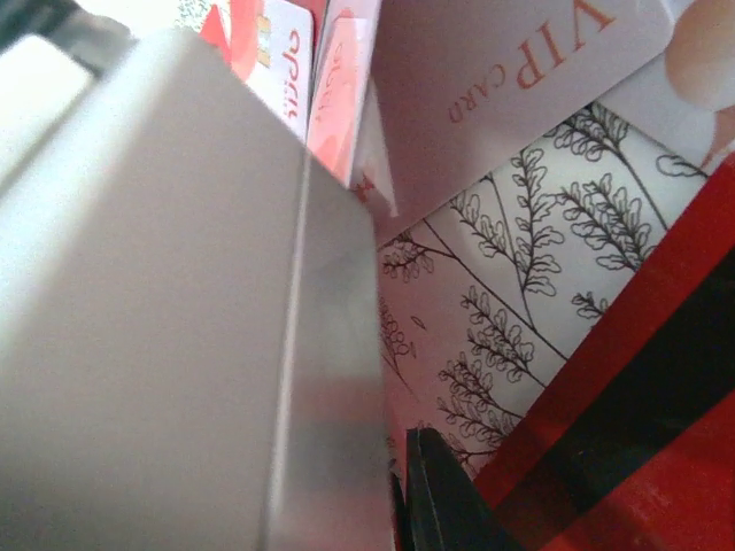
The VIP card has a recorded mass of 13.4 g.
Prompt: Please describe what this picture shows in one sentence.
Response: The picture shows a close view of several cards lying near a surface printed with dark leafy branches, with a red and black item at the right and a large, blurred, pale grey object at the left.

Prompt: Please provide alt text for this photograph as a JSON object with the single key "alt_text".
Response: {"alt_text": "Close-up of a VIP card and other cards beside a black-and-white leafy pattern and a red and black item, with a blurred pale grey object in the foreground."}

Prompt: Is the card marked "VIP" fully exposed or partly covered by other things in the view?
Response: The card is partly covered.

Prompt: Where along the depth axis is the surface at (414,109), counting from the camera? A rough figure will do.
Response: 4 inches

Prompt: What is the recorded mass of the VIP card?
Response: The recorded mass of the VIP card is 13.4 g.

